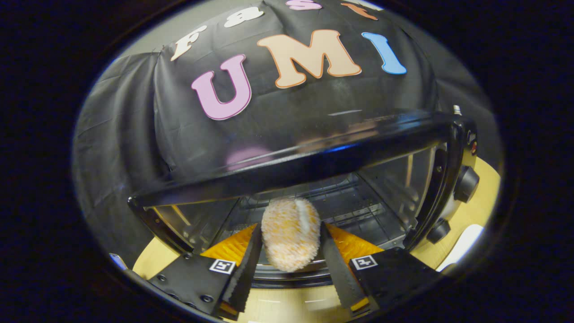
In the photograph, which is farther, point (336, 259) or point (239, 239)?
point (239, 239)

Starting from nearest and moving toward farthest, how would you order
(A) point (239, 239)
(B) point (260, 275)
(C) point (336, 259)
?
(C) point (336, 259), (A) point (239, 239), (B) point (260, 275)

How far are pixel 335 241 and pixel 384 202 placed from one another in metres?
0.11

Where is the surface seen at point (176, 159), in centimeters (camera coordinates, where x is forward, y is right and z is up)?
(61.7, -62.5, 4.7)

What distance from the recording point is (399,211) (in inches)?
5.01

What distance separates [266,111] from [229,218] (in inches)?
18.14

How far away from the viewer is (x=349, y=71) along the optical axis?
16.54 inches

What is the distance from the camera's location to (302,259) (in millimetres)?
98

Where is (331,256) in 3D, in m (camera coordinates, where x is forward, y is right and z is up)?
(0.089, 0.030, -0.077)

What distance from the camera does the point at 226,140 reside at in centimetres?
58.7

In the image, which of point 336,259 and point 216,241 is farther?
point 216,241

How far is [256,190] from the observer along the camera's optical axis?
0.06m

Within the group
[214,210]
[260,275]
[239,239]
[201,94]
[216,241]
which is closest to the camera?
[239,239]

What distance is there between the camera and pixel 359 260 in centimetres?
6.3

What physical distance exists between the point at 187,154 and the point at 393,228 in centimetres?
82.9

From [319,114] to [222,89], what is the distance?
0.43 metres

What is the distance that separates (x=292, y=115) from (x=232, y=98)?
0.26 metres

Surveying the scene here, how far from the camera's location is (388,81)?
1.367ft

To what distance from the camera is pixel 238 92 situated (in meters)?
0.49

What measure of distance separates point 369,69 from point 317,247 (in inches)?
27.06

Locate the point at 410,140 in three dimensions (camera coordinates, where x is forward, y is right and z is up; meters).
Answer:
(0.050, 0.055, 0.014)

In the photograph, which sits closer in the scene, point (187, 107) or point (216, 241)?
point (216, 241)

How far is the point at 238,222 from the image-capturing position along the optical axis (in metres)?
0.23
